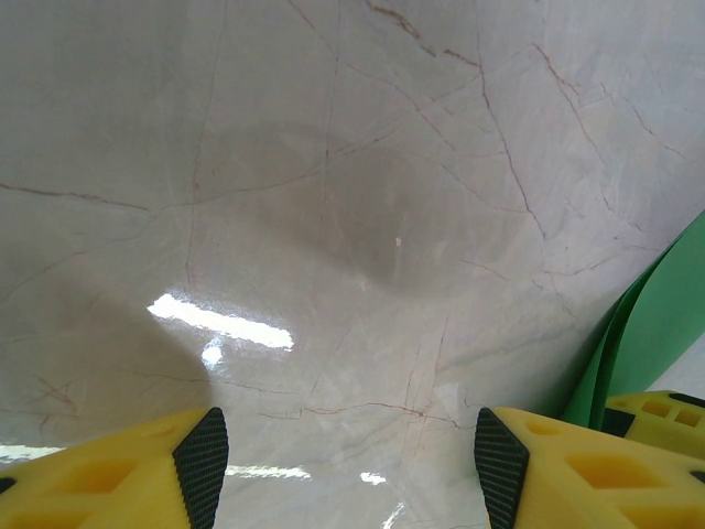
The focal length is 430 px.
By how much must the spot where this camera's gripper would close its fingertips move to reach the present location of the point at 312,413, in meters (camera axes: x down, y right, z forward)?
(0.004, -0.010, 0.022)

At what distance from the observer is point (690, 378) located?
0.876ft

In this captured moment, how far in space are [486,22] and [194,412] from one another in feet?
0.317

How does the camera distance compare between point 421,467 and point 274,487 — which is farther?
point 421,467

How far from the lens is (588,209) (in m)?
0.131

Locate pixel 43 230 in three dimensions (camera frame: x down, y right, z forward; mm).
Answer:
(-5, -47, 66)

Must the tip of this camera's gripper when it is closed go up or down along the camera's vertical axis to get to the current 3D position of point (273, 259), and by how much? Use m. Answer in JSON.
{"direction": "up", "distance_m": 0.036}

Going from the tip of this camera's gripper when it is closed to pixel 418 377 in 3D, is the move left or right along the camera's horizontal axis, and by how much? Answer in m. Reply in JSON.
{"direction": "right", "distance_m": 0.021}

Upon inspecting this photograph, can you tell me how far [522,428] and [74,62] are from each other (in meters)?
0.091

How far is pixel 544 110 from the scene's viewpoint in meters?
0.104

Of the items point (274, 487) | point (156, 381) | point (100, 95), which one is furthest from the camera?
point (274, 487)

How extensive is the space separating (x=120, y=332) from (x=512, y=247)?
0.100m

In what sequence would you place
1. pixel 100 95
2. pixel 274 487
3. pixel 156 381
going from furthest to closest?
pixel 274 487 > pixel 156 381 > pixel 100 95

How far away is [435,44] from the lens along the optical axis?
0.082 meters

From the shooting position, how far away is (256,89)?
2.79 inches

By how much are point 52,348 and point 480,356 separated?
0.385ft

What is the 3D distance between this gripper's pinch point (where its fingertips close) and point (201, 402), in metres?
0.034

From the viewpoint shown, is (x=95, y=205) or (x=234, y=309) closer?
(x=95, y=205)

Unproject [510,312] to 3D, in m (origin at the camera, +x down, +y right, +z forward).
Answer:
(0.015, 0.052, 0.137)

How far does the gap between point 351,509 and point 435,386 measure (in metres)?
0.054

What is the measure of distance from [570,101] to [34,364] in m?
0.128

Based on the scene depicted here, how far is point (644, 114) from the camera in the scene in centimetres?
12.3

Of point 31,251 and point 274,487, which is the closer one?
point 31,251

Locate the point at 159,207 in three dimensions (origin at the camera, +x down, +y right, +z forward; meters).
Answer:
(-0.010, -0.031, 0.072)

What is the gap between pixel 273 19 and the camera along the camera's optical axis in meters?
0.067

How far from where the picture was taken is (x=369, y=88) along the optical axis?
0.263ft

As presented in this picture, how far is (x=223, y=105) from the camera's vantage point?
70 millimetres
